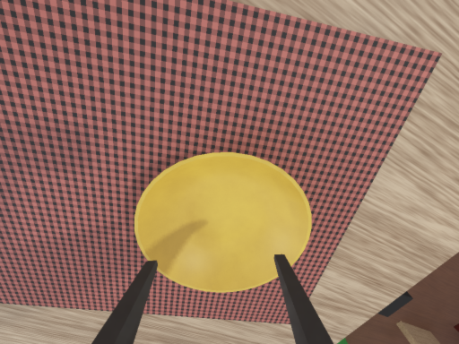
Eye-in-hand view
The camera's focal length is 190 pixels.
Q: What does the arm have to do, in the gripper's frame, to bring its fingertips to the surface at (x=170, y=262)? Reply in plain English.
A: The TCP reaches the surface at (x=170, y=262) after a tool-frame translation of 2.0 in to the left, 2.5 in down and 2.3 in forward.
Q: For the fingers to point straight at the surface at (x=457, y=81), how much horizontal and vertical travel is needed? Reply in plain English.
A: Lining up the fingers on the surface at (x=457, y=81) means moving them 8.1 in to the right and 4.3 in up.
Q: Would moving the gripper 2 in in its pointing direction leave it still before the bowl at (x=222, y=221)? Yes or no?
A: yes
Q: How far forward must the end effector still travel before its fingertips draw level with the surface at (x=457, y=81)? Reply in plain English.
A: For the fingertips to be even with the surface at (x=457, y=81), the arm must advance 3.2 in.
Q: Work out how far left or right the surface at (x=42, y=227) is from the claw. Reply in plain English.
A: Lining my fingers up with the surface at (x=42, y=227) takes a sideways move of 7.6 in to the left.
